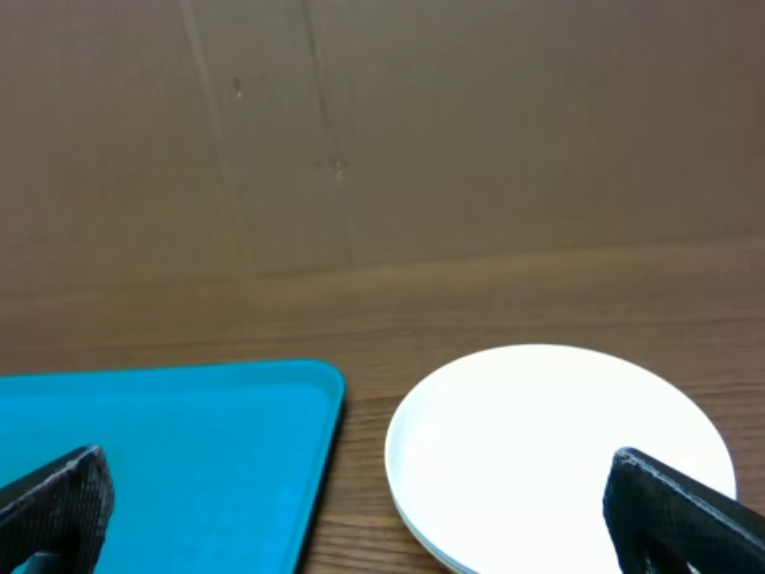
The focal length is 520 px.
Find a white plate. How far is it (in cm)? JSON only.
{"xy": [510, 428], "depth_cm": 34.5}
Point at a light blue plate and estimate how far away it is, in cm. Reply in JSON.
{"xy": [212, 432], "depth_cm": 40.7}
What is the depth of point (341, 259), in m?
0.658
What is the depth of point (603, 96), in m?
0.514
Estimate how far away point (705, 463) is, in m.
0.274
